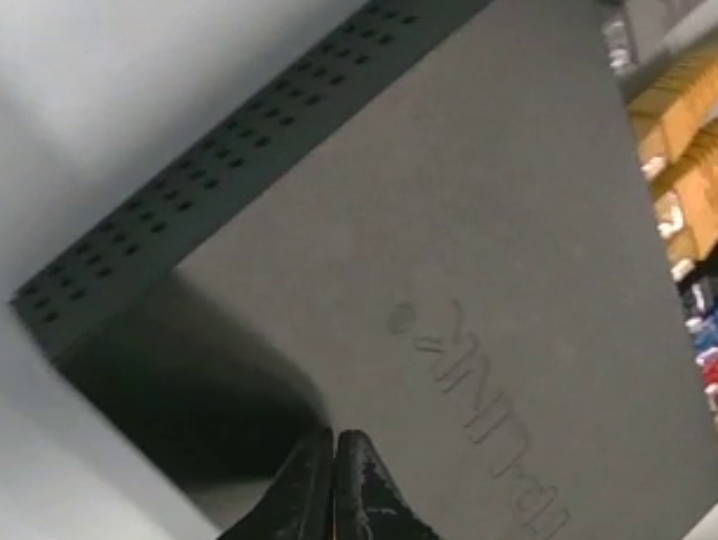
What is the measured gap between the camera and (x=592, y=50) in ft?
0.517

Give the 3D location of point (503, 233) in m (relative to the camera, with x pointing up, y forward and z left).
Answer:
(0.006, 0.161, -0.025)

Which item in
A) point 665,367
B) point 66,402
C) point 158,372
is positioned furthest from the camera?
point 665,367

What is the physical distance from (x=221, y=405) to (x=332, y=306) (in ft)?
0.076

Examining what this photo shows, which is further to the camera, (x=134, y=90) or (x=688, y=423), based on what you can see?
(x=688, y=423)

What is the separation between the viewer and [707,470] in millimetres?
223

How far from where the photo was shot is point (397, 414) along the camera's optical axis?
0.161m

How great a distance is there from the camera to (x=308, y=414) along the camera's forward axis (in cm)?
14.9

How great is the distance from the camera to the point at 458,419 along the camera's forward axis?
170 mm

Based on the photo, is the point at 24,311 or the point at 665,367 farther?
the point at 665,367

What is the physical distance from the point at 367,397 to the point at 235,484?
2.7 centimetres

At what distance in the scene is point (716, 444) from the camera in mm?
222

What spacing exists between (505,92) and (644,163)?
52mm

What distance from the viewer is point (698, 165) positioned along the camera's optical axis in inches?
7.75

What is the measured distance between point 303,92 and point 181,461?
6.1 centimetres

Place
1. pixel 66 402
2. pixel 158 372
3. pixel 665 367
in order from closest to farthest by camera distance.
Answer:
pixel 158 372 < pixel 66 402 < pixel 665 367

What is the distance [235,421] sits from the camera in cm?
14.2

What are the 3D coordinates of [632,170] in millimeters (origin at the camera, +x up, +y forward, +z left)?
(18, 174, -51)

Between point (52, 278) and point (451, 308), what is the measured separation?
66 mm

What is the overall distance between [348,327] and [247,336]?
0.018m

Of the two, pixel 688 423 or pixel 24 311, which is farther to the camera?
pixel 688 423

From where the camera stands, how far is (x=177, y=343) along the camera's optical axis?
13.2 cm

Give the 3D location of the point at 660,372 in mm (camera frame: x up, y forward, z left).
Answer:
(-22, 199, -66)
